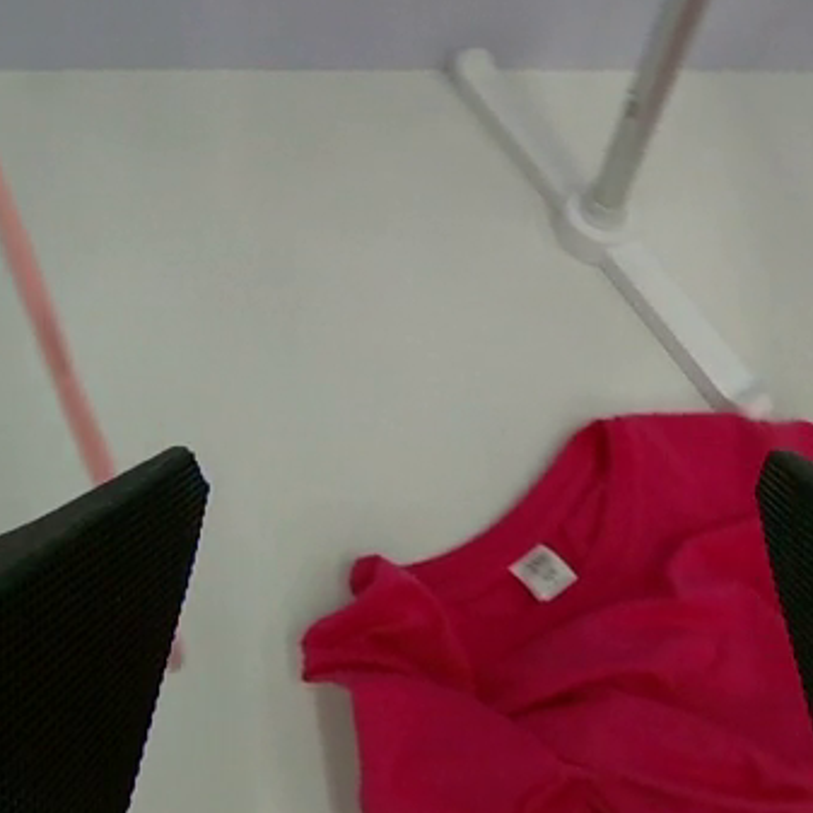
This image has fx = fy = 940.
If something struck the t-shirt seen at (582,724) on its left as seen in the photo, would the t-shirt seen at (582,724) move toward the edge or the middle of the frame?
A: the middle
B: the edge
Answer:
B
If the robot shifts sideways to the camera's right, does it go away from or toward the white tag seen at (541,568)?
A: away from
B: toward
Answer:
B
